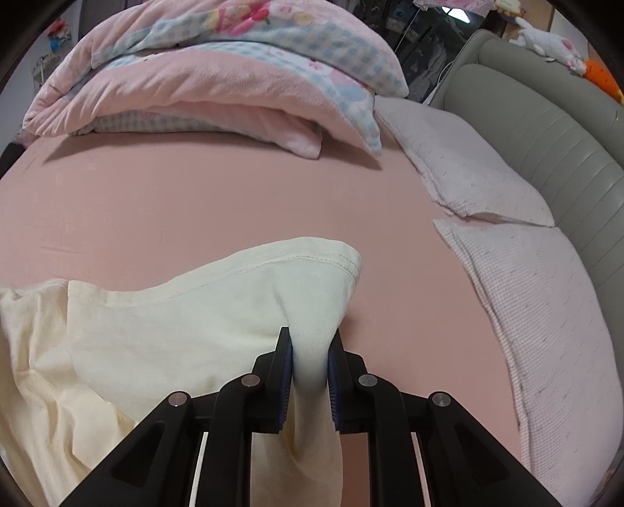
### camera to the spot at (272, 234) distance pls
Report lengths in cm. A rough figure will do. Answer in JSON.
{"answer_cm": 28}

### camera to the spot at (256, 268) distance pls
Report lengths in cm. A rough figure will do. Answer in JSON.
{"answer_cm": 14}

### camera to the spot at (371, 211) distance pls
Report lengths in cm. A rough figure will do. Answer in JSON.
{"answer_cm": 34}

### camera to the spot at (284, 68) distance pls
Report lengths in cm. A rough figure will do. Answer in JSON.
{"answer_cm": 26}

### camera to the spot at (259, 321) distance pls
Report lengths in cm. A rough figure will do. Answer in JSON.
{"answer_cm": 13}

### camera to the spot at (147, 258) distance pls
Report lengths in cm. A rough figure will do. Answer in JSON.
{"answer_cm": 23}

